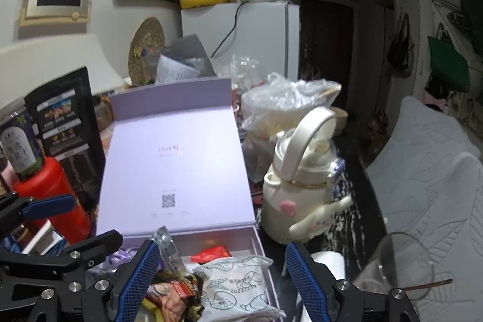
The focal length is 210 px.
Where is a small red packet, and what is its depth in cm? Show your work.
Pixel: (212, 254)
Edge pixels: (191, 260), (227, 250)
Apparent span = sqrt((227 - 191)^2 + (260 - 250)^2) = 37 px
Real span ≈ 4.5 cm
Depth = focal length * real span / apparent span = 210 * 4.5 / 37 = 25.5 cm
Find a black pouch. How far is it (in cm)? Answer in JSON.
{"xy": [66, 124], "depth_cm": 27.3}
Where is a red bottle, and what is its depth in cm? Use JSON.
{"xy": [53, 180], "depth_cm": 23.2}
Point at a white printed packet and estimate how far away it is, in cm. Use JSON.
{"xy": [241, 289], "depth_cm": 16.2}
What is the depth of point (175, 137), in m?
0.323
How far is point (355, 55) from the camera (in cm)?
234.7
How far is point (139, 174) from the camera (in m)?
0.293
